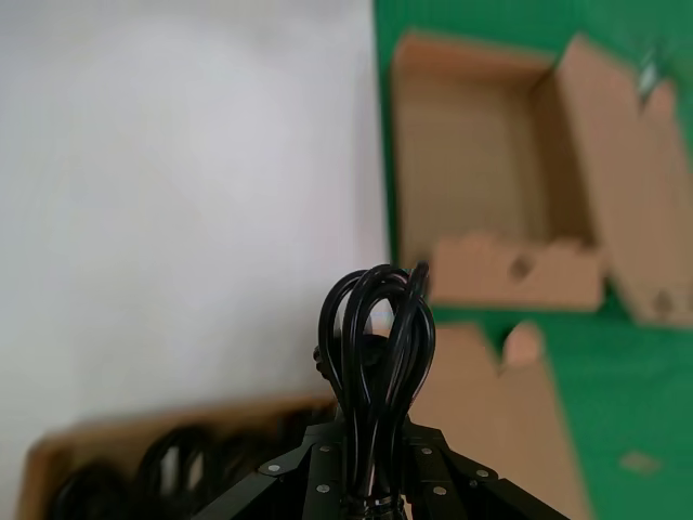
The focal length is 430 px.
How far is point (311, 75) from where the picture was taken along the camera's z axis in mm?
422

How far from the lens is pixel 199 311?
0.330m

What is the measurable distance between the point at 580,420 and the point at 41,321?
462 mm

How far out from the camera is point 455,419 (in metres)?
0.349

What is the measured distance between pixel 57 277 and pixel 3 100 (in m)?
0.155

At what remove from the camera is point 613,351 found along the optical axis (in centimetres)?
42.8

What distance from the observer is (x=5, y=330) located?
0.292 metres

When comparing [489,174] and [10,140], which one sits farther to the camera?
[489,174]

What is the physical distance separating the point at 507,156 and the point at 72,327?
439 millimetres

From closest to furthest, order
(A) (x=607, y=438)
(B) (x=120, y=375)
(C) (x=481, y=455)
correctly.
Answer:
1. (B) (x=120, y=375)
2. (C) (x=481, y=455)
3. (A) (x=607, y=438)

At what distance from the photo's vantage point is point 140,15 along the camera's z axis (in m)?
0.388

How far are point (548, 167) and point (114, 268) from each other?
0.435 meters

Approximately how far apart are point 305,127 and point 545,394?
0.337 meters

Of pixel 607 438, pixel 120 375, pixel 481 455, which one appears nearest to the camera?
pixel 120 375

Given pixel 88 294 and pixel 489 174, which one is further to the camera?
pixel 489 174

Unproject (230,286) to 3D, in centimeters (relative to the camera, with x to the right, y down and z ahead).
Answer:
(-9.6, 1.9, 34.2)

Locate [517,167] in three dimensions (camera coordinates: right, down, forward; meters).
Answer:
(0.185, -0.105, 0.464)

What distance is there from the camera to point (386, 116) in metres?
0.432

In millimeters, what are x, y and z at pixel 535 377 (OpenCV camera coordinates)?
(175, 107, 395)

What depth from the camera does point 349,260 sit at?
1.236ft

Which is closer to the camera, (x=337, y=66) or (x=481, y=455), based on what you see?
(x=481, y=455)

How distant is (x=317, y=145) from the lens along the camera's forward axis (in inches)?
15.79

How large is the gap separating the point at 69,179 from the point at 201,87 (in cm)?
13.9
